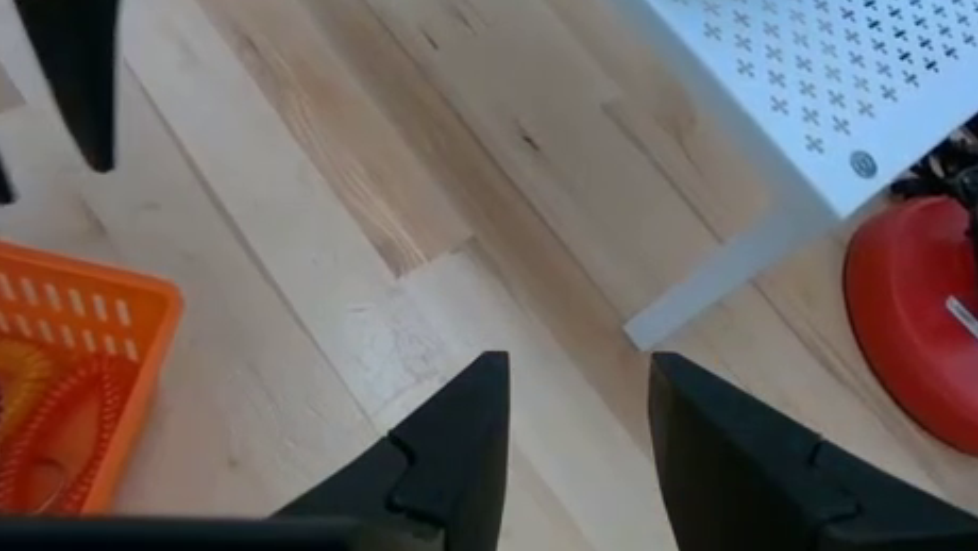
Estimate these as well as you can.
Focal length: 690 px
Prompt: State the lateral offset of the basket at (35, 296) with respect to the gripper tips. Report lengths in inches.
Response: left 6.5 inches

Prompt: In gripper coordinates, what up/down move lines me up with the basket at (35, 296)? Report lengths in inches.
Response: down 1.3 inches

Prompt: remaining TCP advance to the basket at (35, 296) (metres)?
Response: 0.107 metres

